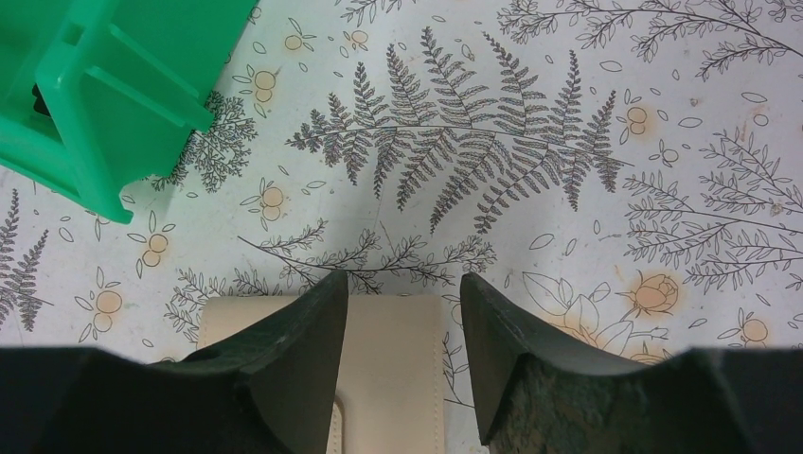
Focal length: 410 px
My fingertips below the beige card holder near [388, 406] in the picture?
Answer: No.
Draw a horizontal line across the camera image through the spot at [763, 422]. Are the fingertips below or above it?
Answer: The fingertips appear above the spot at [763, 422] in the camera image.
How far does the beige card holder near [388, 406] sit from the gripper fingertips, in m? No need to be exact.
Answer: About 0.06 meters from the beige card holder near [388, 406].
